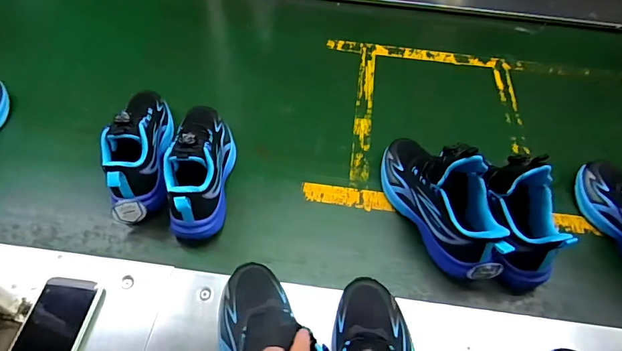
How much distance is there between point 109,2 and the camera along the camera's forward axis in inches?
40.50

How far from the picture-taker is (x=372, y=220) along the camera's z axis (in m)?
0.64

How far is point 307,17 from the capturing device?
104.5cm

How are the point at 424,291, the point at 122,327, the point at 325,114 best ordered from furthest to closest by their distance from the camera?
the point at 325,114 > the point at 424,291 > the point at 122,327

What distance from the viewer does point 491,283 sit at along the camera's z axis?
58.6cm

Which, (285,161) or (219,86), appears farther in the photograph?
(219,86)

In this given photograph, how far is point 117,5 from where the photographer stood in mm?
1036

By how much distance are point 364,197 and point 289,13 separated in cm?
62.6

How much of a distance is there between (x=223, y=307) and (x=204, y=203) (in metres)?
0.15

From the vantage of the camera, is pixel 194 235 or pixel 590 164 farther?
pixel 590 164

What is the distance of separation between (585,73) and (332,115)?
55.7cm

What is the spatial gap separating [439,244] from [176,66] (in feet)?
2.86

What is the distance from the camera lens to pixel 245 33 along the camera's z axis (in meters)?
1.09

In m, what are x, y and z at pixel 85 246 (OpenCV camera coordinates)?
(-0.336, 0.106, 0.595)

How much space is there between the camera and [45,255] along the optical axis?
22.12 inches

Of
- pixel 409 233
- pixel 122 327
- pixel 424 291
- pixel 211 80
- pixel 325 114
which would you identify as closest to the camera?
pixel 122 327

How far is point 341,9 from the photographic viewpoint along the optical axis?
3.337 feet

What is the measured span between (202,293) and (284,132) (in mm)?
363

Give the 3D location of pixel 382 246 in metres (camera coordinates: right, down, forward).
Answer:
(0.110, 0.109, 0.608)

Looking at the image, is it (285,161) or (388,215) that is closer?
(388,215)

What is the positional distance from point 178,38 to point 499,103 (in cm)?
82.5

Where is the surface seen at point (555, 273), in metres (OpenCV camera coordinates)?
(0.358, 0.144, 0.584)

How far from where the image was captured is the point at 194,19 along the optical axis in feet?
3.54
